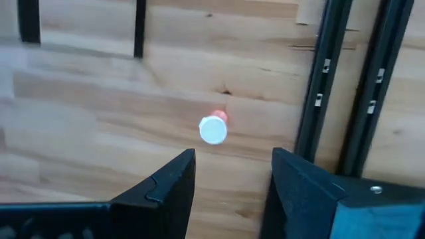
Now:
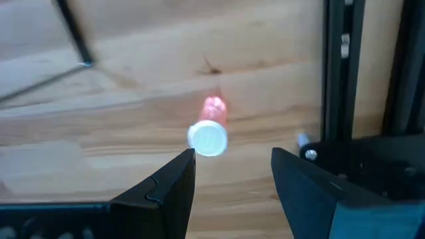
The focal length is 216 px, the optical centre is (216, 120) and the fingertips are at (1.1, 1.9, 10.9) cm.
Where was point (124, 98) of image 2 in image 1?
[153, 91]
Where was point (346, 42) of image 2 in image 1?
[319, 98]
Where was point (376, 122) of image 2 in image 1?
[331, 166]
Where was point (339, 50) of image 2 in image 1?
[314, 102]
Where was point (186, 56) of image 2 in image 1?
[211, 75]
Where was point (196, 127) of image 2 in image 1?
[208, 118]
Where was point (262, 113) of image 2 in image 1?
[251, 134]
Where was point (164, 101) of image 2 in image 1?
[181, 103]
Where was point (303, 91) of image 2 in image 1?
[284, 126]
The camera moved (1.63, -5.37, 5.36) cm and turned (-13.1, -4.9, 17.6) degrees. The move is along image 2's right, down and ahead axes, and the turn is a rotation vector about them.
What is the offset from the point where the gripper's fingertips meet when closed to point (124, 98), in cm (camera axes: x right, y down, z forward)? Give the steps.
In image 1: (153, 91)
Lens distortion: small
Without the rotation = (153, 91) rotated by (13.1, 4.9, -17.6) degrees = (156, 59)
Parallax in y = 59 - 98 = -39 px
Pixels from centre = 59 - 120 = -61 px
Depth = (focal length * move down - pixels from centre * move ahead) / parallax = (216 * (-5.37) - (-61) * 5.36) / (-39) = (-1159.92 - (-326.96)) / (-39) = -832.96 / (-39) = 21.4 cm
Right of the camera = (x - centre x) * depth / focal length = (124 - 216) * 21.4 / 216 = -9.1 cm
Down from the camera = (y - centre y) * depth / focal length = (98 - 120) * 21.4 / 216 = -2.2 cm
Offset = (right, down, depth) - fingertips = (-9.1, -2.2, 21.4) - (1.1, 1.9, 10.9) = (-10.2, -4.1, 10.5) cm
Between the fingers? no
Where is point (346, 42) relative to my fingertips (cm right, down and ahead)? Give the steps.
In image 1: (319, 98)
Lens distortion: small
Without the rotation = (319, 98) rotated by (13.1, 4.9, -17.6) degrees = (330, 7)
Parallax in y = 7 - 42 = -35 px
Pixels from centre = 7 - 120 = -113 px
Depth = (focal length * move down - pixels from centre * move ahead) / parallax = (216 * (-5.37) - (-113) * 5.36) / (-35) = (-1159.92 - (-605.68)) / (-35) = -554.24 / (-35) = 15.8 cm
Right of the camera = (x - centre x) * depth / focal length = (346 - 216) * 15.8 / 216 = 9.5 cm
Down from the camera = (y - centre y) * depth / focal length = (42 - 120) * 15.8 / 216 = -5.7 cm
Offset = (right, down, depth) - fingertips = (9.5, -5.7, 15.8) - (1.1, 1.9, 10.9) = (8.4, -7.6, 4.9) cm
Between the fingers? no
